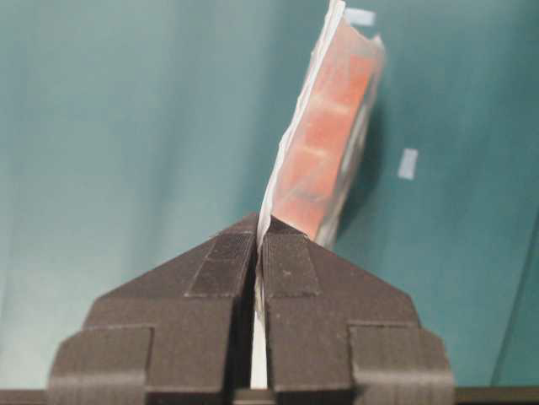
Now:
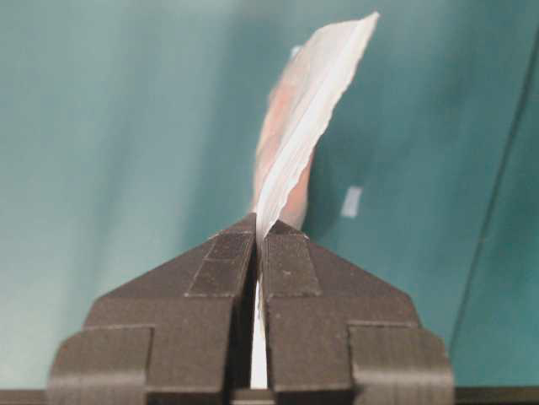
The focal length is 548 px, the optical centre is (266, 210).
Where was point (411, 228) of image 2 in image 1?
[471, 190]
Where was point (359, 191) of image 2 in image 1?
[416, 153]
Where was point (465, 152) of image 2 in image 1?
[528, 111]
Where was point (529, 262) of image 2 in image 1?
out of view
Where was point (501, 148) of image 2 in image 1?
out of view
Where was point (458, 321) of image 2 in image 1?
[520, 286]
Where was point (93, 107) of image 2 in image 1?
[152, 71]
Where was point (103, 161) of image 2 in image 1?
[162, 125]
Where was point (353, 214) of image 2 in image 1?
[410, 176]
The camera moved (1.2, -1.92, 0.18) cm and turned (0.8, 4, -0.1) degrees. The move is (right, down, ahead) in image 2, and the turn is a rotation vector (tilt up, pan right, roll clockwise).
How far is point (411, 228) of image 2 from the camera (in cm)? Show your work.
Same point in image 1: (471, 190)
Lens distortion: small
With the camera's turn undone = (471, 190) rotated by (-0.8, -4, 0.1) degrees = (428, 198)
Disparity in y = 198 - 228 = -30 px
Pixels from centre = 198 - 210 = -12 px
Depth = (focal length × move down - pixels from centre × move ahead) / disparity = (548 × (-1.92) - (-12) × 0.18) / (-30) = (-1052.16 - (-2.16)) / (-30) = -1050 / (-30) = 35.0 cm
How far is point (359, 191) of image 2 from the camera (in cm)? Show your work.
Same point in image 1: (416, 153)
Lens distortion: small
With the camera's turn undone = (416, 153) rotated by (-0.8, -4, 0.1) degrees = (376, 162)
Disparity in y = 162 - 191 = -29 px
Pixels from centre = 162 - 210 = -48 px
Depth = (focal length × move down - pixels from centre × move ahead) / disparity = (548 × (-1.92) - (-48) × 0.18) / (-29) = (-1052.16 - (-8.64)) / (-29) = -1043.52 / (-29) = 36.0 cm
